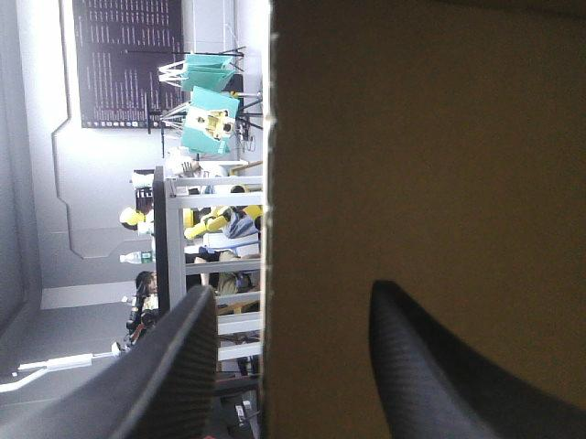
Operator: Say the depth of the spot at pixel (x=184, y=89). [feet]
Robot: 11 ft
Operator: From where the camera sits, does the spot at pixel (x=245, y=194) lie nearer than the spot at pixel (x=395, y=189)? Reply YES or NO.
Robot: NO
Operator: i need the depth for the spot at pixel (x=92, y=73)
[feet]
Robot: 18 ft
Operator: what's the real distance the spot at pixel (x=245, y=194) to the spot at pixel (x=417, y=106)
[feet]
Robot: 6 ft
